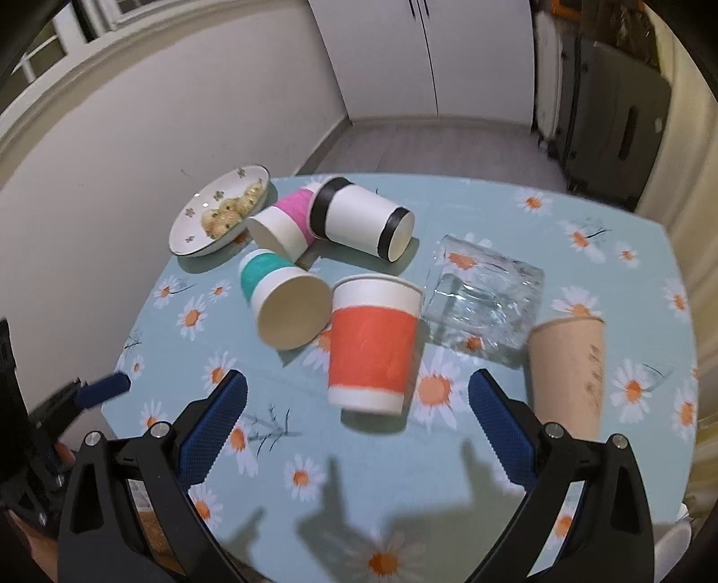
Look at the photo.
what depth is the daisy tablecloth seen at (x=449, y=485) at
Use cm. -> 16.5
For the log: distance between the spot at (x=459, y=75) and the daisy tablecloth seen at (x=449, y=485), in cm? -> 144.7
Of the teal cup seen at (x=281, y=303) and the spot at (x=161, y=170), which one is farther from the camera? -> spot at (x=161, y=170)
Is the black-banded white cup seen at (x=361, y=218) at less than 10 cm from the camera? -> No
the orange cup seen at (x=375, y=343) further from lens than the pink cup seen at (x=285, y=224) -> No
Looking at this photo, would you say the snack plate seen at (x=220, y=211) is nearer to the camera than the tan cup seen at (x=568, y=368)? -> No
